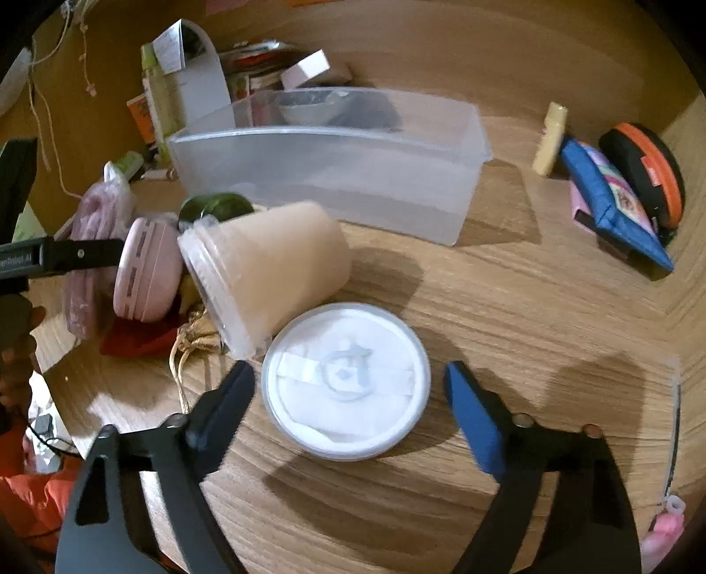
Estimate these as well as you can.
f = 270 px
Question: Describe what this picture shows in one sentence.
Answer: A wide-angle view of a wooden surface cluttered with containers, pouches and other small items, with dark gripper fingers reaching in from the bottom.

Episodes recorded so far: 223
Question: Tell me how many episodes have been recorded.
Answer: 223 episodes

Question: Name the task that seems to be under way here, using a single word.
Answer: Grasping

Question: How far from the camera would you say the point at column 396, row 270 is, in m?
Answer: about 0.167 m

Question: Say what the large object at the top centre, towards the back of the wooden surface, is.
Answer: It is a clear plastic bin.

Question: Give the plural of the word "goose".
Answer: Geese

